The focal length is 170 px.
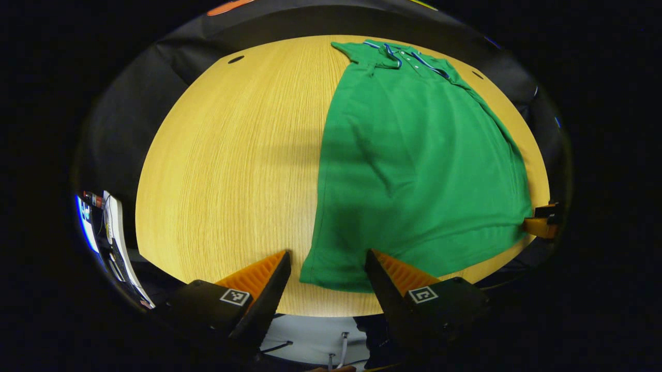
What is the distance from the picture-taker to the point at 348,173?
147 millimetres

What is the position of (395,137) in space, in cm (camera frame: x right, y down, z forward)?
(6.9, -6.3, 15.4)

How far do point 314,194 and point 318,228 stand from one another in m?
0.035

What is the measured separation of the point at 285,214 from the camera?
0.466 feet

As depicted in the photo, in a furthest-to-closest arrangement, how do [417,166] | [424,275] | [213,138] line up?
[213,138]
[417,166]
[424,275]

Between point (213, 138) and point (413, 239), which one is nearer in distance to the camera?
point (413, 239)

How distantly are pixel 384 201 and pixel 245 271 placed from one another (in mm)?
128

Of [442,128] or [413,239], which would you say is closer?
[413,239]

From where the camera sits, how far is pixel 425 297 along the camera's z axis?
0.182 ft

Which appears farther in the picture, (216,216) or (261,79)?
(261,79)

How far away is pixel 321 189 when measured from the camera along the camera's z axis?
0.477 ft

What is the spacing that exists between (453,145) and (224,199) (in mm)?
262

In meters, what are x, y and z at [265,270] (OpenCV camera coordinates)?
(-0.046, 0.065, 0.100)

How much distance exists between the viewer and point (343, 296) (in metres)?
0.121

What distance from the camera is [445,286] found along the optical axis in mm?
60

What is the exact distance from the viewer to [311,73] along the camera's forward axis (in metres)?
0.205

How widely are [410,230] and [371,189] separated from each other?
54 mm

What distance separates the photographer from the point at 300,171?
0.153m

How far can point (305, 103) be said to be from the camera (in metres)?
0.180

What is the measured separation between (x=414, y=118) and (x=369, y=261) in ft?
0.601

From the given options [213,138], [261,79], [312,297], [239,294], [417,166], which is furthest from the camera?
[261,79]

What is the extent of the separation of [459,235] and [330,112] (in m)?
0.203

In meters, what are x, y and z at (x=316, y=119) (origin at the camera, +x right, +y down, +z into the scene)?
(-0.015, -0.092, 0.171)
